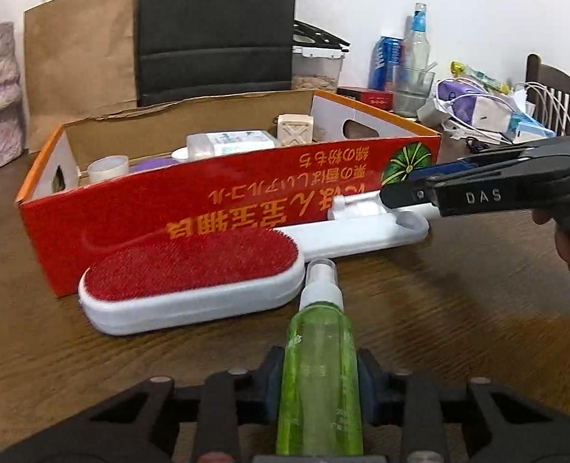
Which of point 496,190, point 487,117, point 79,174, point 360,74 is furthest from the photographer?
point 360,74

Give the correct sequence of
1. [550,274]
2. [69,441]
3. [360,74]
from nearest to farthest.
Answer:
[69,441]
[550,274]
[360,74]

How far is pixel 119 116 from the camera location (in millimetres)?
365

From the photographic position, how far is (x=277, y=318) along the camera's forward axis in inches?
7.60

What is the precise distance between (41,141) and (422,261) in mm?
604

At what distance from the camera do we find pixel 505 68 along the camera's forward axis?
0.868 m

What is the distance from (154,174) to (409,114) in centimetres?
59.7

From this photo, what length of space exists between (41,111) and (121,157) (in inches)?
12.36

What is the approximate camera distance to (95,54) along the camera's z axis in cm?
47.5

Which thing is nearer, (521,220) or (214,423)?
(214,423)

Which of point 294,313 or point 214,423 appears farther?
point 294,313

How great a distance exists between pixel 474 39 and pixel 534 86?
229 mm

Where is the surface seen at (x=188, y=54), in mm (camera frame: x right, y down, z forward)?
(-157, -282, 506)

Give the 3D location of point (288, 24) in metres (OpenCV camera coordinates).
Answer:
(-0.003, -0.353, 0.537)

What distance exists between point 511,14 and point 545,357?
108.2 cm

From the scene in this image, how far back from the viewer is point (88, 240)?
0.192 metres

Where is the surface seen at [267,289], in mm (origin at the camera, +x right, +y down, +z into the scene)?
(-9, 30, 184)

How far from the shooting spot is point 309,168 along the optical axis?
24.2 cm

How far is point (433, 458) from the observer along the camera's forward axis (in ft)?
0.175

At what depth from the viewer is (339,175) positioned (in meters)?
0.258

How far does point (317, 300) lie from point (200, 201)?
0.103 metres

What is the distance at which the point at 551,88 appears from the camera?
86.0 centimetres
